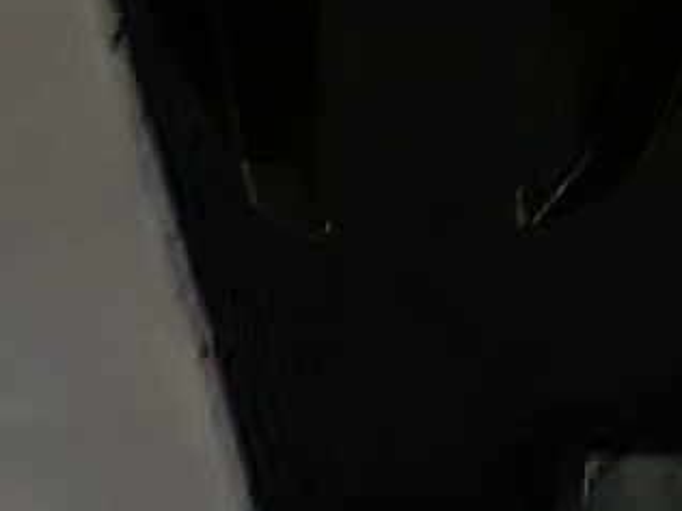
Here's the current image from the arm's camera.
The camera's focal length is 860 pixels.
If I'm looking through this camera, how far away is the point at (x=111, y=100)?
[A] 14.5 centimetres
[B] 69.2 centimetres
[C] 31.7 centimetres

B

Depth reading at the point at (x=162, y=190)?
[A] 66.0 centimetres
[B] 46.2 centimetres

A

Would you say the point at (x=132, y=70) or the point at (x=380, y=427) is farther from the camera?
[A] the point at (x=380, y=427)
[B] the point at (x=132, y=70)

B

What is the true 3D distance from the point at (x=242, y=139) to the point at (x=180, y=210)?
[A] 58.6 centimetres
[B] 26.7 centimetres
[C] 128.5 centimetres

A

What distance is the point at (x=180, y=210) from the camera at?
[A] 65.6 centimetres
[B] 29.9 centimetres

A

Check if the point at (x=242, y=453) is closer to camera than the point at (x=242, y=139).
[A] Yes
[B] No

B

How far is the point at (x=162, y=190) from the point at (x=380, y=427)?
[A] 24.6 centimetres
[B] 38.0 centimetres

A

